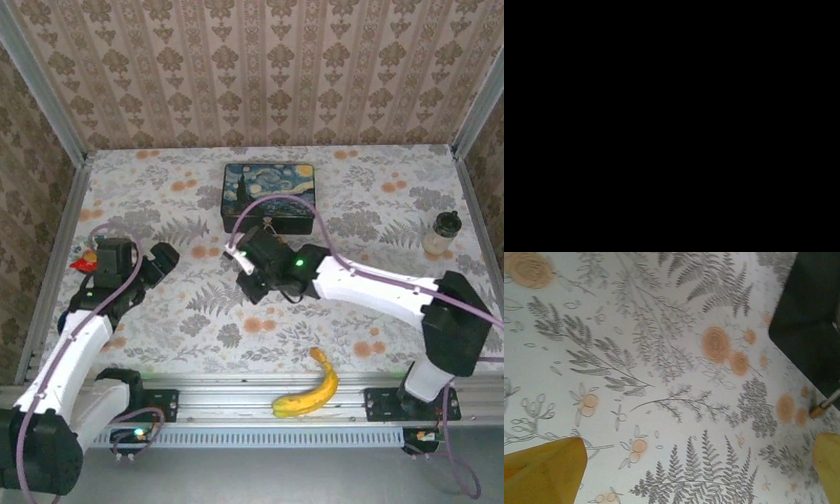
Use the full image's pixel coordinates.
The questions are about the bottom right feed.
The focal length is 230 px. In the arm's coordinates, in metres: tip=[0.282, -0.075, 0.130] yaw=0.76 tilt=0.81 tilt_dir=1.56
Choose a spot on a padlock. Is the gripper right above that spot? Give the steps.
Padlock: pixel (836, 396)
Going straight down, the gripper lands at: (614, 416)
Error right in the image ≈ 0.285 m
Error up in the image ≈ 0.005 m
Image right, in the arm's axes = (cos(yaw), sin(yaw)) = (cos(0.76), sin(0.76)) = (0.725, 0.689)
Image up, in the arm's axes = (-sin(yaw), cos(yaw)) = (-0.689, 0.725)
Move = error right × image right + error up × image up = 0.285 × (0.725, 0.689) + 0.005 × (-0.689, 0.725) = (0.203, 0.200) m
Target = tip + move = (0.282, -0.075) + (0.203, 0.200) = (0.485, 0.125) m
Distance to move = √(0.203² + 0.200²) = 0.285 m
Lined up (within 0.02 m)? 0.285 ≥ 0.02, so no
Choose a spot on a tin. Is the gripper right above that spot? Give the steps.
Tin: pixel (811, 327)
Going straight down, the gripper lands at: (614, 416)
Error right in the image ≈ 0.199 m
Error up in the image ≈ 0.089 m
Image right, in the arm's axes = (cos(yaw), sin(yaw)) = (cos(0.76), sin(0.76)) = (0.725, 0.689)
Image up, in the arm's axes = (-sin(yaw), cos(yaw)) = (-0.689, 0.725)
Move = error right × image right + error up × image up = 0.199 × (0.725, 0.689) + 0.089 × (-0.689, 0.725) = (0.083, 0.202) m
Target = tip + move = (0.282, -0.075) + (0.083, 0.202) = (0.365, 0.127) m
Distance to move = √(0.083² + 0.202²) = 0.218 m
Lined up (within 0.02 m)? 0.218 ≥ 0.02, so no
